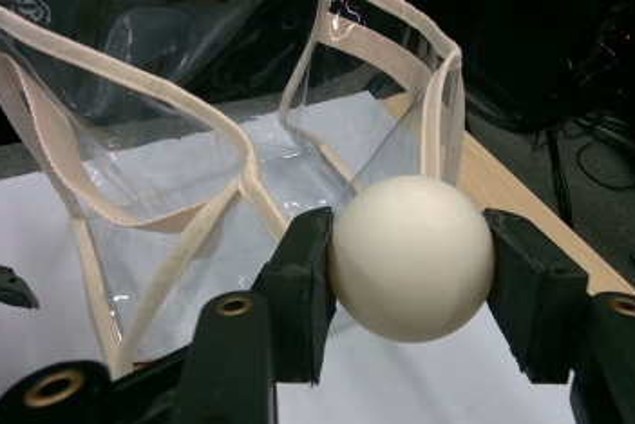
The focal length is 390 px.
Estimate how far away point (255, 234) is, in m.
0.36
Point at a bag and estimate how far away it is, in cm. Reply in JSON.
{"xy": [185, 176], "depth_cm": 39.0}
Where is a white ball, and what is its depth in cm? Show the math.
Position in the image: (411, 243)
Opposite edges: (353, 317), (468, 202)
Size in pixels = sqrt((468 - 353)^2 + (317 - 202)^2) = 163 px
Physical size: about 3.8 cm
Depth = focal length * physical size / size in pixels = 390 * 3.8 / 163 = 9.1 cm
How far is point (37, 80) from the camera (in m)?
0.21
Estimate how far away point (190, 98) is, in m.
0.19
